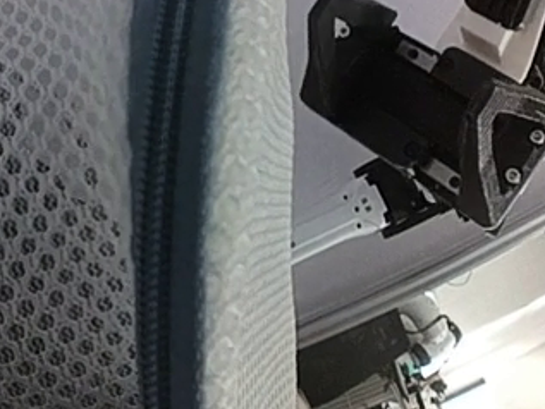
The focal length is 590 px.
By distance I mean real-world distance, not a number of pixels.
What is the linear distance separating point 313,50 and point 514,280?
192.87 inches

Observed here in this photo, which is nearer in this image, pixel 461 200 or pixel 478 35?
pixel 461 200

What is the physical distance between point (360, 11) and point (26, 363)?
0.228 meters

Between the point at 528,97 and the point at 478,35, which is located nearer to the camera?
the point at 528,97

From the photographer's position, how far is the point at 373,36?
29.0cm

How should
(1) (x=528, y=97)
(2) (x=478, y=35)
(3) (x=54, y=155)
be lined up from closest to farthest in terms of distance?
(3) (x=54, y=155) < (1) (x=528, y=97) < (2) (x=478, y=35)

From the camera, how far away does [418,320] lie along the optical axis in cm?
218.8

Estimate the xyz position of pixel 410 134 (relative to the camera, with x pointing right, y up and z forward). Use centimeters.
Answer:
(6.9, 3.4, 28.8)

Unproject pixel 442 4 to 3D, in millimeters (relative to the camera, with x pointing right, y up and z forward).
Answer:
(215, 239, 676)

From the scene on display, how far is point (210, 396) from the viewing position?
7.0cm

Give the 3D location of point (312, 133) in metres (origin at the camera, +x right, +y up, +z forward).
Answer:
(0.051, 0.091, 0.749)

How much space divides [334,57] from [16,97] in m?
0.206

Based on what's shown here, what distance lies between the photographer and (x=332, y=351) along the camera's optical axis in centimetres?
218.5

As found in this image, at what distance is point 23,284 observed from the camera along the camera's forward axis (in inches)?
3.34

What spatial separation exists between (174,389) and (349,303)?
807 millimetres

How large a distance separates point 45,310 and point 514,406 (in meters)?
5.441

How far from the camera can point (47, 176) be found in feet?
0.279

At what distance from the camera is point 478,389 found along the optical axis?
4.961 metres

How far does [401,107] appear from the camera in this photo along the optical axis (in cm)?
29.5

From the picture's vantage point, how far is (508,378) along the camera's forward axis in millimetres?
4912

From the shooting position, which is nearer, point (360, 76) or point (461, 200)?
point (461, 200)

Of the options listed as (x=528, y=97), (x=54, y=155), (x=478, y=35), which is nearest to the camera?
(x=54, y=155)

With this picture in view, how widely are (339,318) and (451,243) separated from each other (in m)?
0.194
